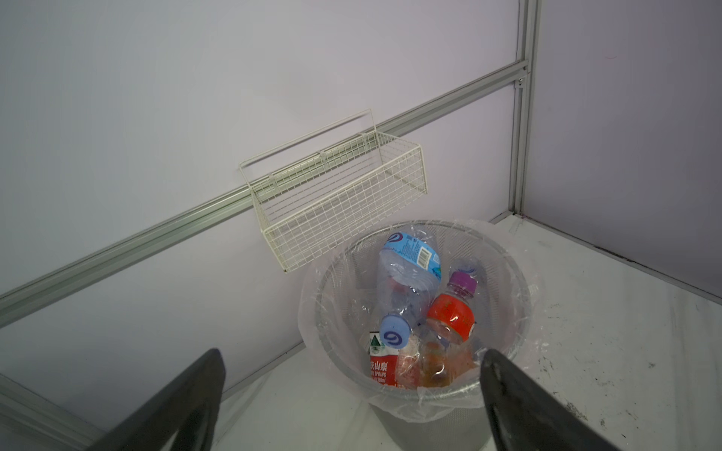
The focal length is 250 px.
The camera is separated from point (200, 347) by 21.7 inches.
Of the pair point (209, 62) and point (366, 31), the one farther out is point (366, 31).
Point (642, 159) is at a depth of 20.7 inches.
